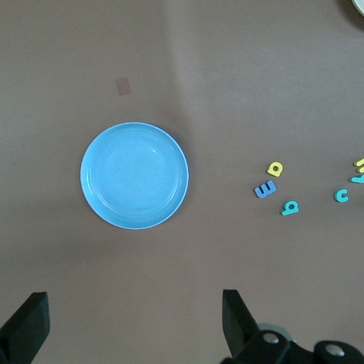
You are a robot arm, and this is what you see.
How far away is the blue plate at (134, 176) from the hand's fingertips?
402 millimetres away.

